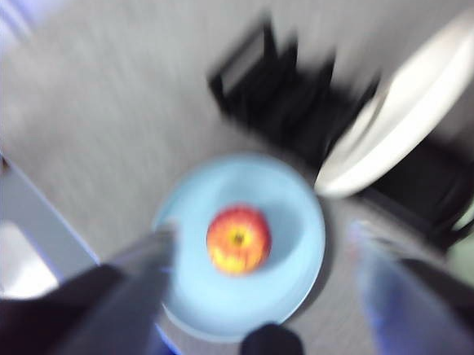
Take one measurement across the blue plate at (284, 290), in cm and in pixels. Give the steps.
Real span ≈ 19.8 cm
Edge pixels: (231, 156), (252, 330)
Span in pixels = √((252 - 231)² + (330 - 156)²) = 175 px
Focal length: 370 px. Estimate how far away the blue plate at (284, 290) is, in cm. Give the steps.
Distance from the camera = focal length × real span / span in pixels = 370 × 19.8 / 175 = 41.9 cm
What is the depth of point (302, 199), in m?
0.42
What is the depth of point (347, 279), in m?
0.39
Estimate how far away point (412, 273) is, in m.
0.09
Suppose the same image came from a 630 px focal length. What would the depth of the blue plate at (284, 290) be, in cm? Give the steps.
Distance from the camera = focal length × real span / span in pixels = 630 × 19.8 / 175 = 71.3 cm
